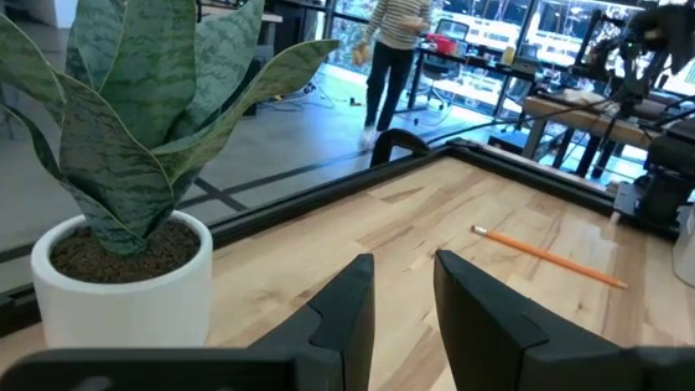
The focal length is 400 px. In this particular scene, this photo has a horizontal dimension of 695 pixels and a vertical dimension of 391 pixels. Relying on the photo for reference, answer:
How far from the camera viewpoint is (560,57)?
393.8cm

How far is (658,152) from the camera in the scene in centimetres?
59.4

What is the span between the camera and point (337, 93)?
16.878ft

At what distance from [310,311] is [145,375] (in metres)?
0.037

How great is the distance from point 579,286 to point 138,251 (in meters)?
0.433

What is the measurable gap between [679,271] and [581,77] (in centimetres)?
320.7

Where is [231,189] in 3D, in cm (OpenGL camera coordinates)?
(-67.1, 3.2, -235.7)

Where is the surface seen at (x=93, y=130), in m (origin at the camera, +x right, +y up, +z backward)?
(-0.105, 0.027, -0.171)

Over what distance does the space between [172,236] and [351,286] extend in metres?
0.216

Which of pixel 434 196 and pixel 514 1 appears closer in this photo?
pixel 434 196

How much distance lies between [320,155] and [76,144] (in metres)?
2.990

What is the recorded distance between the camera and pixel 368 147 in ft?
11.572

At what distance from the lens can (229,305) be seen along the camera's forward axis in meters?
0.316

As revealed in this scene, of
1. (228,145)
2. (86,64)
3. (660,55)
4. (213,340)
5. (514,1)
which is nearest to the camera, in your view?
(86,64)

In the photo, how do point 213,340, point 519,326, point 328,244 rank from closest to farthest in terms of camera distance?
point 519,326
point 213,340
point 328,244

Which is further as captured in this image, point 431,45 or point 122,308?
point 431,45

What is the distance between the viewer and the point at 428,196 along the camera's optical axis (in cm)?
58.9

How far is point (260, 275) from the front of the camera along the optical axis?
35.6 cm

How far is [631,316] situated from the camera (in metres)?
0.398

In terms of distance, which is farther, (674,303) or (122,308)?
(674,303)

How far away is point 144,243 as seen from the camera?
0.245 meters

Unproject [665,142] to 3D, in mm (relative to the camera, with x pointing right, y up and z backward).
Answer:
(487, 81, -587)

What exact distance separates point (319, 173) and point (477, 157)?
209.3 centimetres
